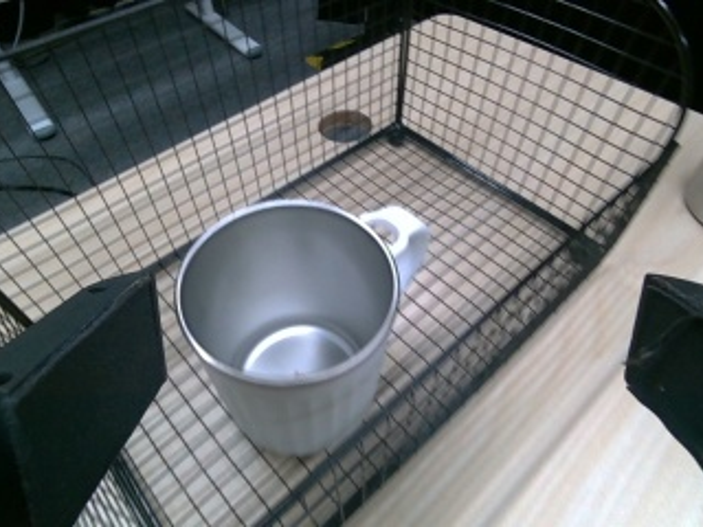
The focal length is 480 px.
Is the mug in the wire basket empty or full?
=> The mug in the wire basket is empty.
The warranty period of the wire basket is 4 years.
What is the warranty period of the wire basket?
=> The warranty period of the wire basket is 4 years.
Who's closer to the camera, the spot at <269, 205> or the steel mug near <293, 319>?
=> The spot at <269, 205>
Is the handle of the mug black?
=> No, the handle of the mug is white.
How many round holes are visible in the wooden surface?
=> There is one round hole visible in the wooden surface.
